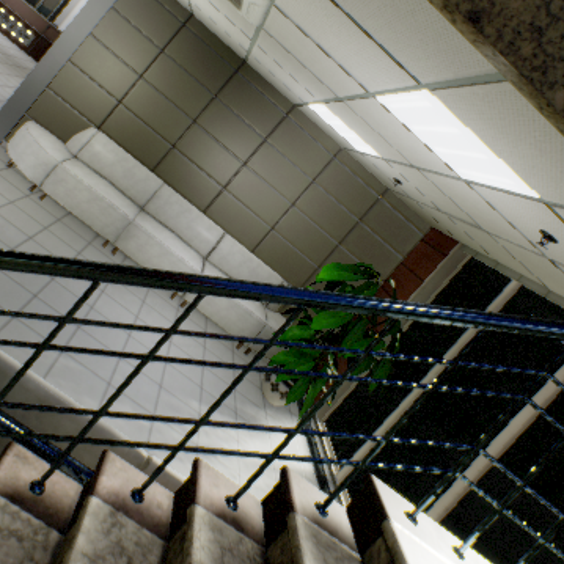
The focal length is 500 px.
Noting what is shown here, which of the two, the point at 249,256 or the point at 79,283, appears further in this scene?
the point at 249,256

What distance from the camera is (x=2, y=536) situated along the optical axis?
1.66 meters

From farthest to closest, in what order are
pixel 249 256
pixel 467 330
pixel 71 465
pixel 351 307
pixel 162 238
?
1. pixel 249 256
2. pixel 162 238
3. pixel 467 330
4. pixel 71 465
5. pixel 351 307

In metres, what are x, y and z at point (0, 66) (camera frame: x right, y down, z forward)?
(-6.46, -4.94, 10.66)

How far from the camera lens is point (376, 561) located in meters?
1.92

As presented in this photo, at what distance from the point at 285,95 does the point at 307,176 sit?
1.32m

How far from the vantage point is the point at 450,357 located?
20.6ft

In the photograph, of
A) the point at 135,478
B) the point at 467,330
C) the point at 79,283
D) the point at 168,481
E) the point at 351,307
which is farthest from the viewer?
the point at 467,330

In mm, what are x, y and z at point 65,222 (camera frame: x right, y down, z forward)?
(-2907, -835, 6617)

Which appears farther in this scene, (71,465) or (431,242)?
(431,242)

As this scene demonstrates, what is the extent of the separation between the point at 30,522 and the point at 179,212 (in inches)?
238

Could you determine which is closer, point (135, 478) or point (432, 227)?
point (135, 478)

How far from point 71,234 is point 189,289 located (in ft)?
17.7

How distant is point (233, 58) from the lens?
701cm

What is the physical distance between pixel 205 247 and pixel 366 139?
10.7ft

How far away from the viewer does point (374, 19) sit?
7.50 feet

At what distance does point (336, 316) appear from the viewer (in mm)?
6091

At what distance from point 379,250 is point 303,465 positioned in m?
3.54

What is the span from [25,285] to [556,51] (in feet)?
15.5

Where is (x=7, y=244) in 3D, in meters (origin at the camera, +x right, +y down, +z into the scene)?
(-2.84, -0.42, 5.12)

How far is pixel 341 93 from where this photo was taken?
427cm

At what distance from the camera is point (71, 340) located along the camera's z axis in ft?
15.4

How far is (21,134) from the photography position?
6.51 meters
